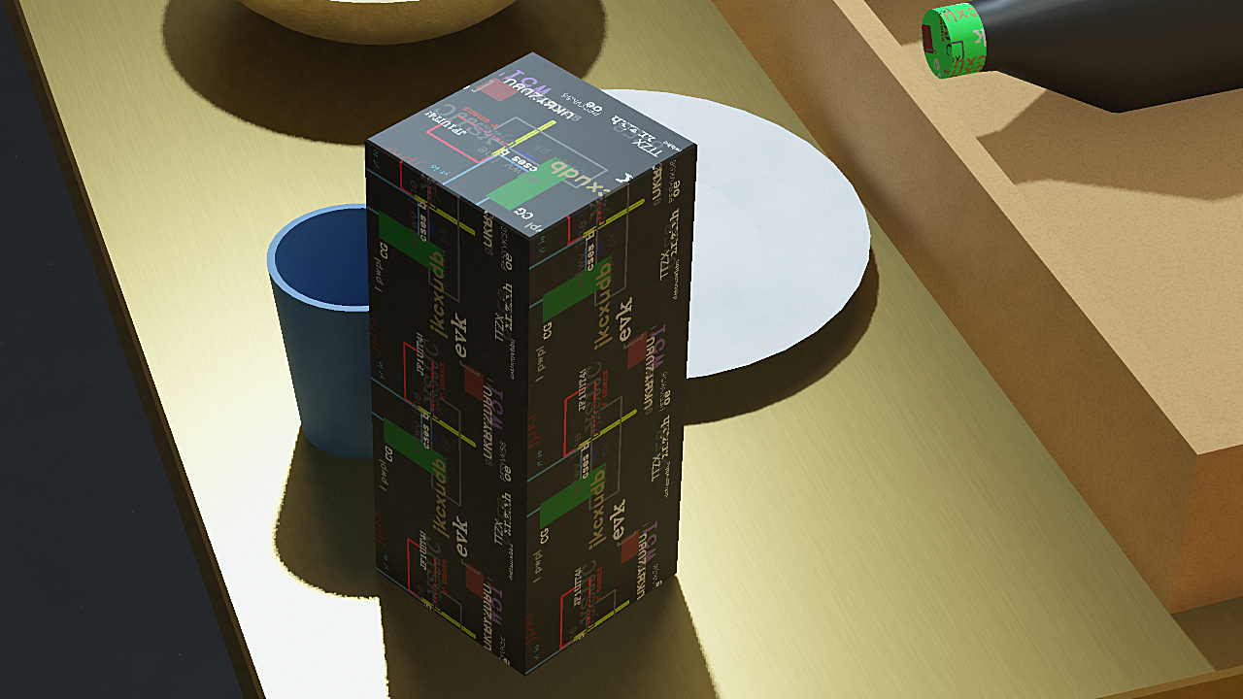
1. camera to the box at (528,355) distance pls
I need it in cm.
105 centimeters
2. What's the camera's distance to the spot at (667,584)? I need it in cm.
118 centimeters
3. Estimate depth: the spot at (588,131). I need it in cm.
107 centimeters
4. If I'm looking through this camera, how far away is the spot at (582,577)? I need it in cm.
114 centimeters
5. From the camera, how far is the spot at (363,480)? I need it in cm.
122 centimeters
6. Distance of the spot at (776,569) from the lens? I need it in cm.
119 centimeters
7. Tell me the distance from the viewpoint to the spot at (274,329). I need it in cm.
129 centimeters
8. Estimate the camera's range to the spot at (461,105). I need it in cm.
108 centimeters
